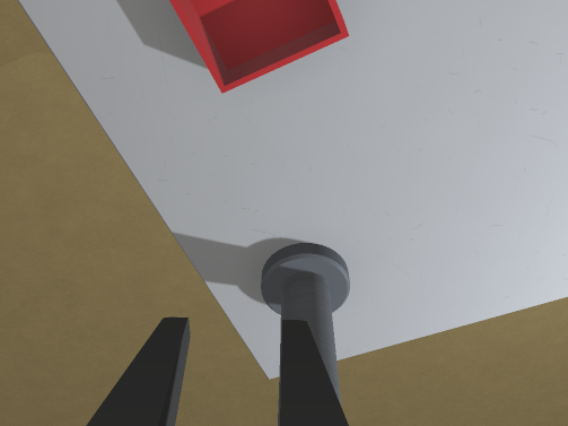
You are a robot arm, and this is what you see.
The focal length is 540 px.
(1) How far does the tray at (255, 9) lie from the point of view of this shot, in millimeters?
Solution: 406
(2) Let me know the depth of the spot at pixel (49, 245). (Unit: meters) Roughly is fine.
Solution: 1.31
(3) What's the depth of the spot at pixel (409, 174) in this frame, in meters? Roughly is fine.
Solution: 0.49
